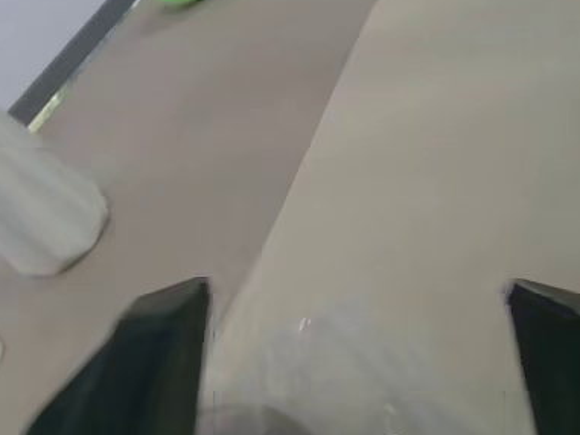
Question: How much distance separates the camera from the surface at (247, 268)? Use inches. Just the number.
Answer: 10.7

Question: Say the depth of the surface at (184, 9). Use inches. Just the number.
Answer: 23.7

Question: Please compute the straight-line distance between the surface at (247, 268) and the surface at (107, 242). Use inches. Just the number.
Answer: 5.2

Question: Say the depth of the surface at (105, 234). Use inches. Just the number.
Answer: 14.8

